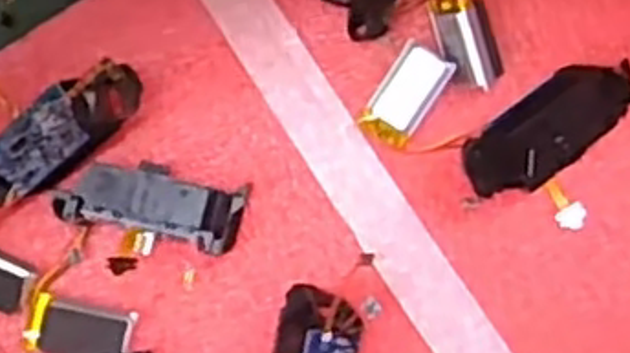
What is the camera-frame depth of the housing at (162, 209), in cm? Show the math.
Opposite edges: (54, 192), (238, 235)
Physical size across the view ≈ 5.5 cm
Size in pixels = √((238 − 54)² + (235 − 192)²) = 189 px
Focal length ≈ 1110 px
Depth = focal length × physical size / size in pixels = 1110 × 5.5 / 189 = 32.3 cm
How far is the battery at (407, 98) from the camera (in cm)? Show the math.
Opposite edges: (435, 51), (379, 136)
Physical size across the view ≈ 3.1 cm
Size in pixels = √((435 − 379)² + (136 − 51)²) = 102 px
Depth = focal length × physical size / size in pixels = 1110 × 3.1 / 102 = 33.7 cm
